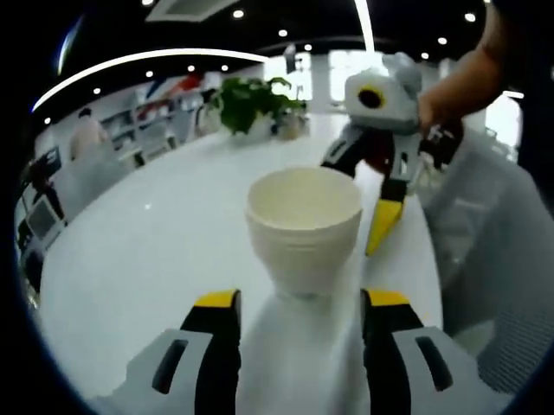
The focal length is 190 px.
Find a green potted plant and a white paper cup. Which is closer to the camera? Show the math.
Green potted plant: pixel (243, 101), depth: about 54.7 cm
White paper cup: pixel (308, 196), depth: about 12.4 cm
Compare the depths: 12.4 < 54.7
Closer to the camera: white paper cup
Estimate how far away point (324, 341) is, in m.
0.130
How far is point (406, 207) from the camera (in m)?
0.284
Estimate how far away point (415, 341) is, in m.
0.048
